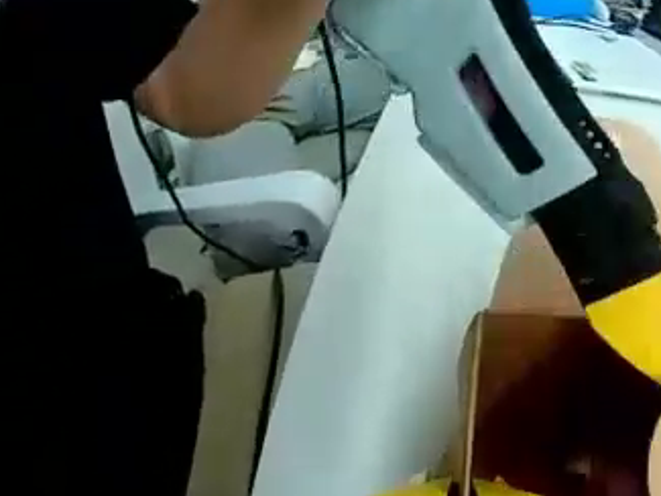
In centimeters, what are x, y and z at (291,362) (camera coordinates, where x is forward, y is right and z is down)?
(21.3, -2.1, 5.7)

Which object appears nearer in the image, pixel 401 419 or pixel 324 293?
pixel 401 419

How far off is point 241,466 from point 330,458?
138 millimetres

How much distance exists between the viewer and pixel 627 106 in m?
0.394

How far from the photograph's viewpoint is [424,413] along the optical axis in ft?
0.586

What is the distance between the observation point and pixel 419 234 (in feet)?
0.883

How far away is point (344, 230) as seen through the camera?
0.930 ft

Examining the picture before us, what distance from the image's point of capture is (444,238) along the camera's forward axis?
0.863ft

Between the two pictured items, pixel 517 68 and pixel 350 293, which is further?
pixel 350 293

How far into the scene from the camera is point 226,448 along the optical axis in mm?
286

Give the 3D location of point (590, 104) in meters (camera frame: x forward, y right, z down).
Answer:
(0.400, 0.279, -0.171)

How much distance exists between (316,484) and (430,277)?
13.2 cm

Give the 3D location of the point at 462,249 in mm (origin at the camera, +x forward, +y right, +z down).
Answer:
(253, 80, 0)

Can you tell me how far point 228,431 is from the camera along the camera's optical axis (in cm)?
29.6

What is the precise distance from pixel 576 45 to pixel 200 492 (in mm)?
764

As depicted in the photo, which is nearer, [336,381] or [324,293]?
[336,381]

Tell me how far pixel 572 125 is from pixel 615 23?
42.79 inches

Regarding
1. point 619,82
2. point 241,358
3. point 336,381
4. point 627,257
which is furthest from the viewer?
point 619,82

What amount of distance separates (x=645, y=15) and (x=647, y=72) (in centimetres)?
24.9

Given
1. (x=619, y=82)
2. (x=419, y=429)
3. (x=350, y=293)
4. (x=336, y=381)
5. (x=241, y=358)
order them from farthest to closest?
(x=619, y=82), (x=241, y=358), (x=350, y=293), (x=336, y=381), (x=419, y=429)

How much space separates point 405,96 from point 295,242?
0.204 m

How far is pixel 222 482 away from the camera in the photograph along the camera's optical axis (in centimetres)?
26.7

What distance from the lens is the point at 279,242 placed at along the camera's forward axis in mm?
504
